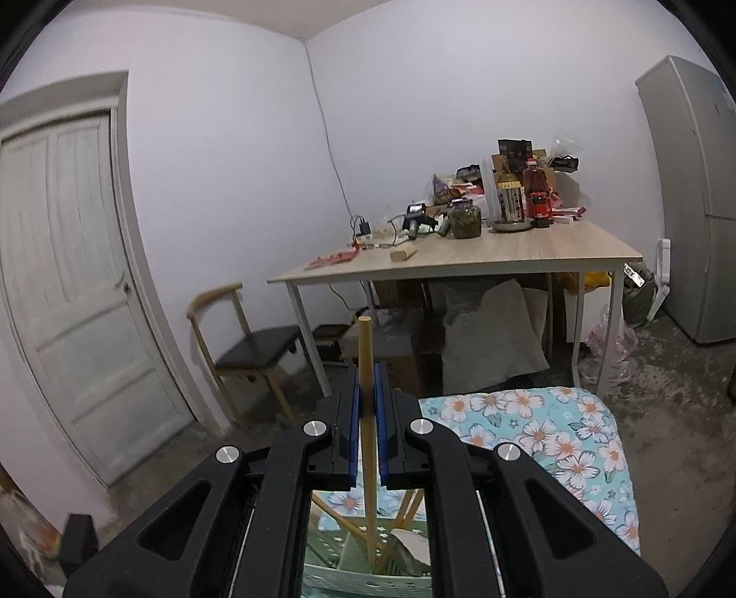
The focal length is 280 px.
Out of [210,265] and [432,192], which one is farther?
[432,192]

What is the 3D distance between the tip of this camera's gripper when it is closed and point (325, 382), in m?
1.15

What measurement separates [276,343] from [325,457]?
49.56 inches

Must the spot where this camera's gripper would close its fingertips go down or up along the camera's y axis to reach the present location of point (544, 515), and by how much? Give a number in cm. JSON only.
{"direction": "down", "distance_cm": 1.7}

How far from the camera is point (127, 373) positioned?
107.4 centimetres

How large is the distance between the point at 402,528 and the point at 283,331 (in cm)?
125.0

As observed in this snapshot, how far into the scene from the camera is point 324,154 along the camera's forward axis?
2093 millimetres

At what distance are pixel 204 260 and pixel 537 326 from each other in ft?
5.46

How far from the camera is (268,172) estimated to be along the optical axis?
1.61 m

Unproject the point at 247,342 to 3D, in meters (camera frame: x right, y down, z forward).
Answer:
(-0.594, 0.191, 1.345)

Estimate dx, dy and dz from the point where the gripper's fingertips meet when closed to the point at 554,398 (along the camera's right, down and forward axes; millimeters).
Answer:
(350, 138, 288)

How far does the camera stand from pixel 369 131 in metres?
1.93

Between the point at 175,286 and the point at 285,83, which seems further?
the point at 285,83

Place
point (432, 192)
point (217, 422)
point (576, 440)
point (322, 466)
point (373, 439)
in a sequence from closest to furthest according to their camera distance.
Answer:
point (322, 466) → point (373, 439) → point (576, 440) → point (217, 422) → point (432, 192)

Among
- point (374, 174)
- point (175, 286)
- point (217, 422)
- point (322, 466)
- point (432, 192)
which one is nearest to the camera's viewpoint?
point (322, 466)

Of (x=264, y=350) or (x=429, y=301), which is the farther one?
(x=429, y=301)

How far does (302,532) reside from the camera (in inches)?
1.86

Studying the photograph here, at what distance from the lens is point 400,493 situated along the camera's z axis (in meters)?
0.36

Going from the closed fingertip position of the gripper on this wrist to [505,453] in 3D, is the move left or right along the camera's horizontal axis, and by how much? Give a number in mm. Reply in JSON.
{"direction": "right", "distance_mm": 36}

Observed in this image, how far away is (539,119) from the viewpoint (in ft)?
4.27

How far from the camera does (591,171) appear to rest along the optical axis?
49.49 inches

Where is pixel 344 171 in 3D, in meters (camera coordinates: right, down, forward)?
(-0.170, -1.103, 2.166)

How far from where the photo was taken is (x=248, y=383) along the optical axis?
1.48 meters

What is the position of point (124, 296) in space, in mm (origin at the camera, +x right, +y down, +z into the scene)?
(-1257, -43, 1087)

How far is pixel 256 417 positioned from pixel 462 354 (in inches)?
43.88

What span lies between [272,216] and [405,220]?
88.1cm

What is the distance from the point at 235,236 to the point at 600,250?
5.273 feet
